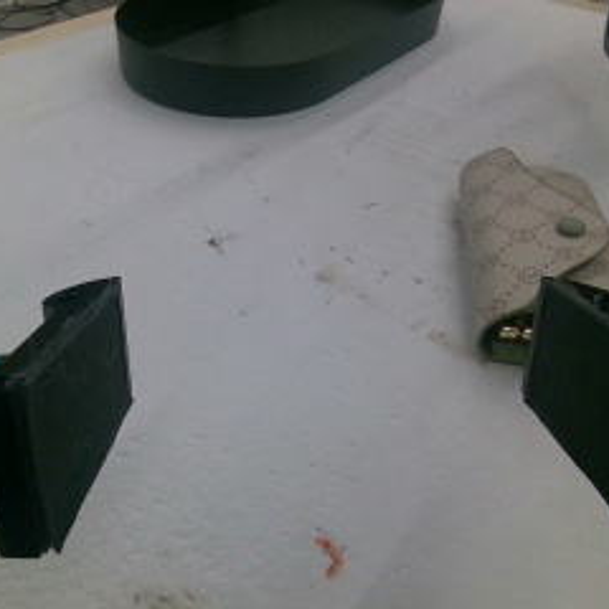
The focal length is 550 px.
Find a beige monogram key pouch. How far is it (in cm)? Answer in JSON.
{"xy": [534, 224], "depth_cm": 21.3}
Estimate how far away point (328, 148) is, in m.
0.308
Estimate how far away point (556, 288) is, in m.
0.096
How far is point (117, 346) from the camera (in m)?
0.098
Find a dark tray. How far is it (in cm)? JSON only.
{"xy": [229, 69], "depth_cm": 30.4}
